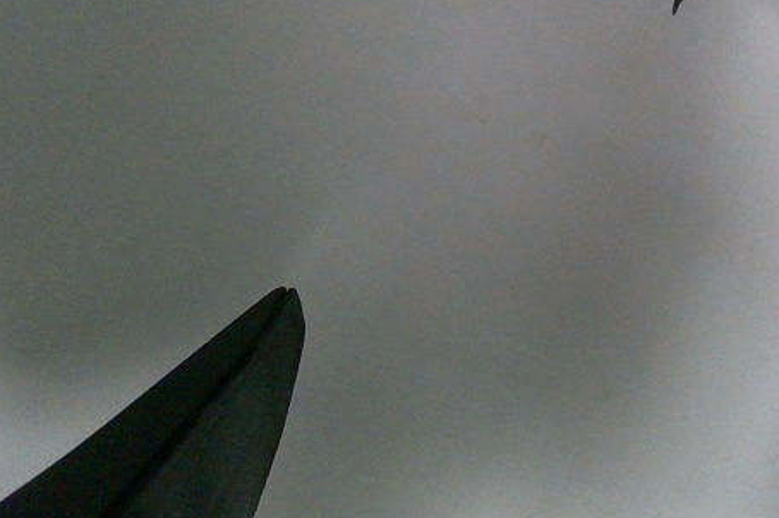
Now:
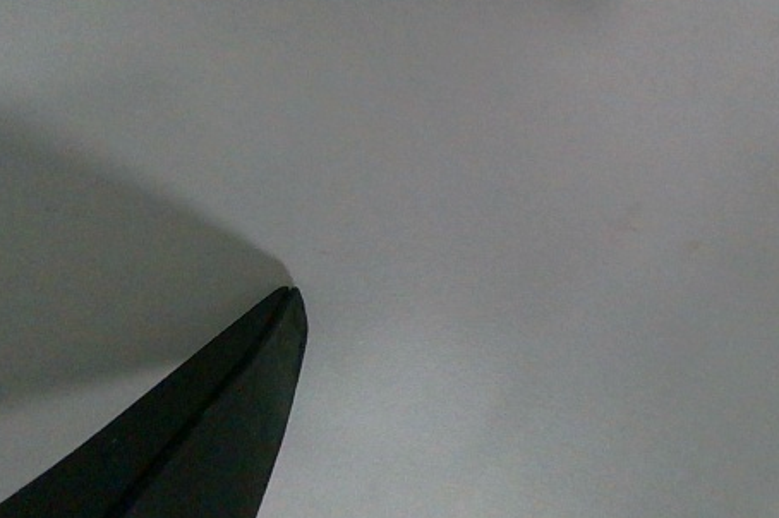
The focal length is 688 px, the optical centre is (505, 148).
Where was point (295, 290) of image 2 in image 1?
on the gripper
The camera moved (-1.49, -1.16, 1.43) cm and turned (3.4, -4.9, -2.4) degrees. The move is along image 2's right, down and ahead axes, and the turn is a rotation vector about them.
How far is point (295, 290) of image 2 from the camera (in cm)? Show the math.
Match in image 1: it moves with the camera, so can't triangulate
Depth by eye ≈ 9.5 cm
